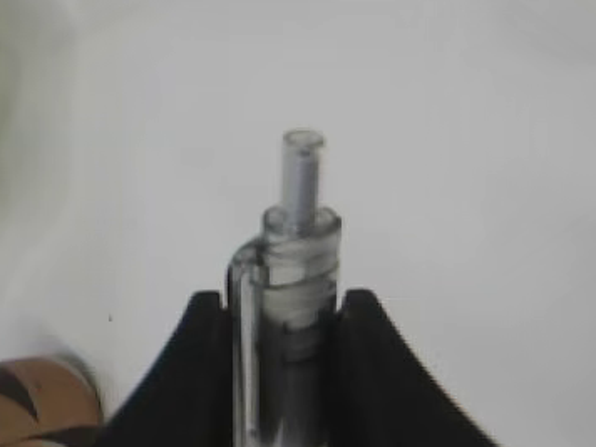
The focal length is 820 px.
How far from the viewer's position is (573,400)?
0.831ft

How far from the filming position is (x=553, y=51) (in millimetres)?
257

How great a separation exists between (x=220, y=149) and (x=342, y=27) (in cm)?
7.0

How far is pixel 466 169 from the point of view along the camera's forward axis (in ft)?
0.891

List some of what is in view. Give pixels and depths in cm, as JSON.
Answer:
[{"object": "pen", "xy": [287, 344], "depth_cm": 11.1}]

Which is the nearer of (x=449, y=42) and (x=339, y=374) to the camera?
(x=339, y=374)

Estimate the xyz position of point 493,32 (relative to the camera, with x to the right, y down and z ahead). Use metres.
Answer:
(0.064, -0.063, 0.267)

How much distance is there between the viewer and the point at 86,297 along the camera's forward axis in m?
0.366

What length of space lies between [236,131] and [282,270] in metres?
0.220

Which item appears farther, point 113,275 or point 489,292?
point 113,275

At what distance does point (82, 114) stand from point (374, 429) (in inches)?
12.35

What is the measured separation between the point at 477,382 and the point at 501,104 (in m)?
0.089

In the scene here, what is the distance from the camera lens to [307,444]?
0.117m

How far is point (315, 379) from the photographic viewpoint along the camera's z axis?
0.114 meters

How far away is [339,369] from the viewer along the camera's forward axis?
0.102 metres

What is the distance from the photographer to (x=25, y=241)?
389mm

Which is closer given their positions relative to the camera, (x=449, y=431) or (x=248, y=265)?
(x=449, y=431)

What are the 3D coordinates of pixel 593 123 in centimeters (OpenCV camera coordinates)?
(9.0, -3.1, 25.0)
